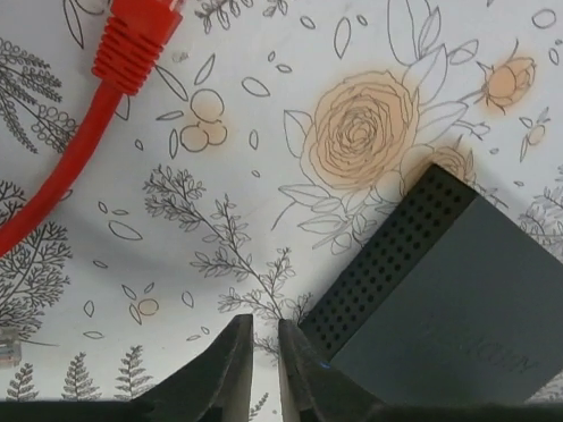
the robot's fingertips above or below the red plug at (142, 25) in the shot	below
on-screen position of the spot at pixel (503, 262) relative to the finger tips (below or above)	above
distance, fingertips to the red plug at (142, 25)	9 cm
